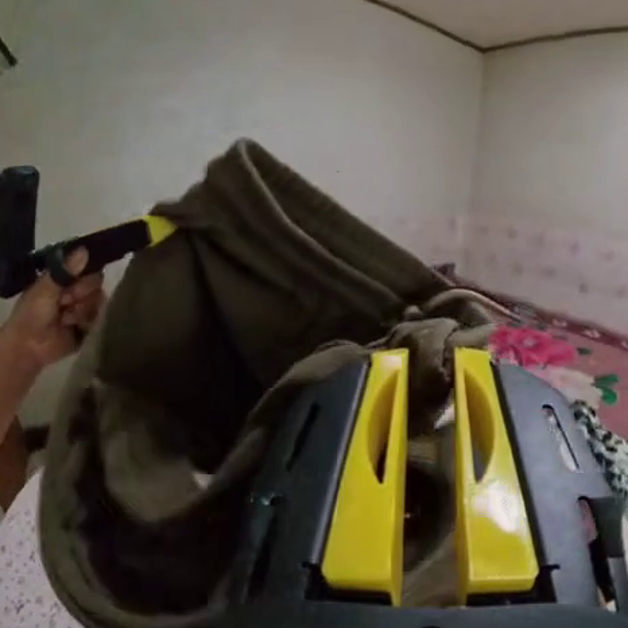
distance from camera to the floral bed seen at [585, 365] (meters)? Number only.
1.36

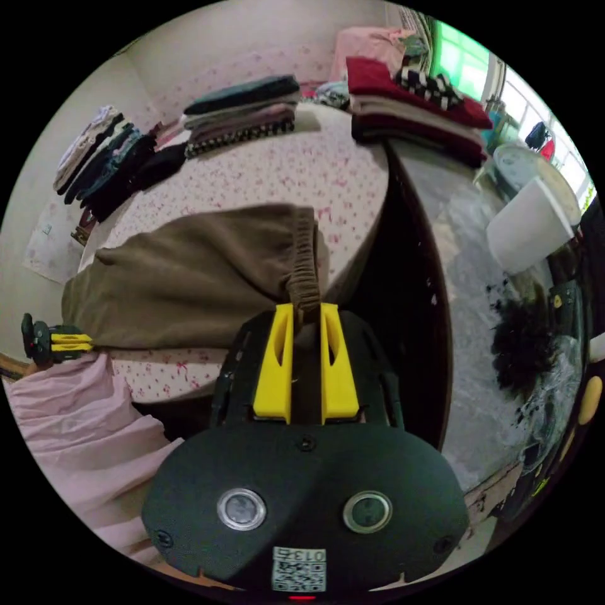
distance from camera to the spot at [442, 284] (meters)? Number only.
0.18

